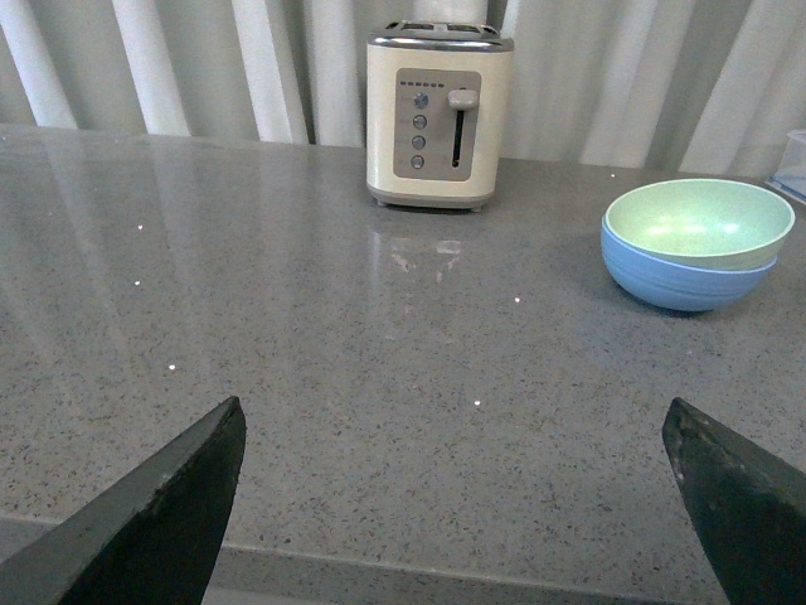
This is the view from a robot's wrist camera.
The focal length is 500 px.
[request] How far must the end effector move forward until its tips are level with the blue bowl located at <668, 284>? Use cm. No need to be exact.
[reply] about 27 centimetres
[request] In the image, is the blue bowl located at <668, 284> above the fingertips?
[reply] yes
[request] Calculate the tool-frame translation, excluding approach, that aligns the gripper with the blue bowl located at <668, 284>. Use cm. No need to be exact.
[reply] right: 20 centimetres and down: 11 centimetres
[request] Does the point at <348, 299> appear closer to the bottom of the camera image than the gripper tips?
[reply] no
